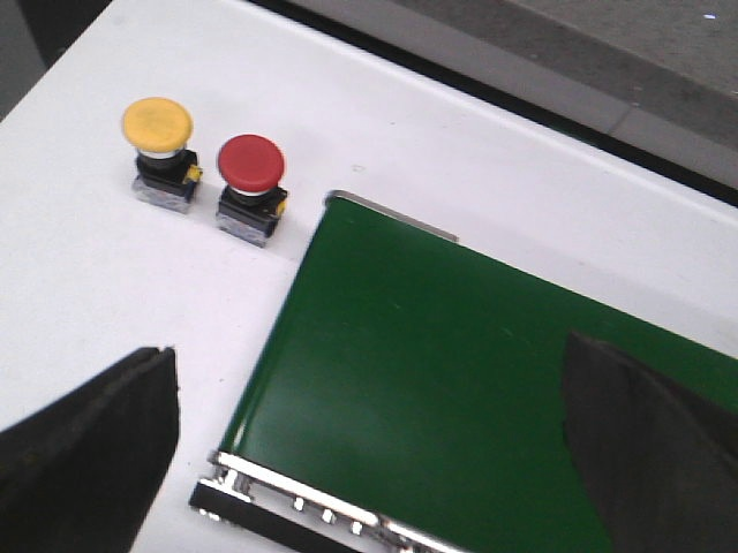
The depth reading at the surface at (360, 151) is 431 mm.
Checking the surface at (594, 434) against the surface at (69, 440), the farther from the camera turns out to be the surface at (594, 434).
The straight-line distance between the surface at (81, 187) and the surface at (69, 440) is 349 mm.
